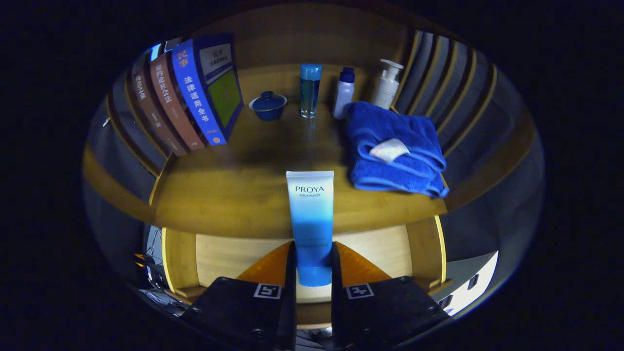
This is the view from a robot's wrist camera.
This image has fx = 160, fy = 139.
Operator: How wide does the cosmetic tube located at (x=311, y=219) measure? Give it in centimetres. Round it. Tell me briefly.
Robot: Somewhere near 3 cm.
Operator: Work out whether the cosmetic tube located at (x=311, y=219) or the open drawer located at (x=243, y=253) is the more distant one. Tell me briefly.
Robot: I think the open drawer.
